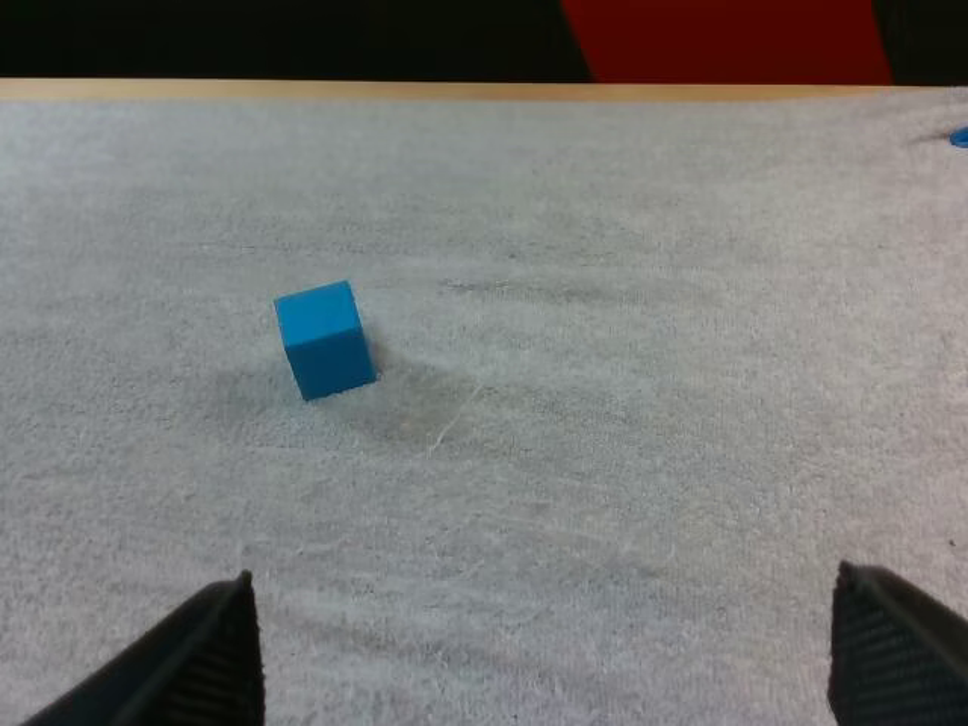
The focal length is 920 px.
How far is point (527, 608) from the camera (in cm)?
37.5
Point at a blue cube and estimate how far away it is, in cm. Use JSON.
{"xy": [325, 341], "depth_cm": 46.1}
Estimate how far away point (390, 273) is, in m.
0.557
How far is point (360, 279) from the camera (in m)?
0.556
